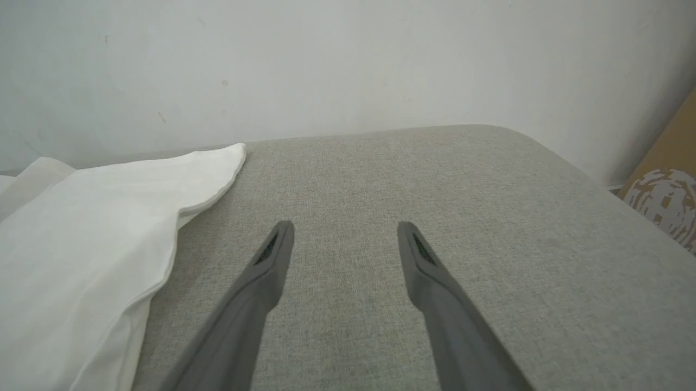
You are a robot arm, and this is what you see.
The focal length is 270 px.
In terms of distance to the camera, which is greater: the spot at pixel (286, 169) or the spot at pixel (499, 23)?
The spot at pixel (499, 23).

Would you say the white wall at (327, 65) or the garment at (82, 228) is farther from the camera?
The white wall.

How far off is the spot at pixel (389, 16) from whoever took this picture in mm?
~397 millimetres.

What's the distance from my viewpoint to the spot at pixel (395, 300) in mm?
~156 millimetres.

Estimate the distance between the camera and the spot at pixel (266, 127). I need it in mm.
~493 millimetres.

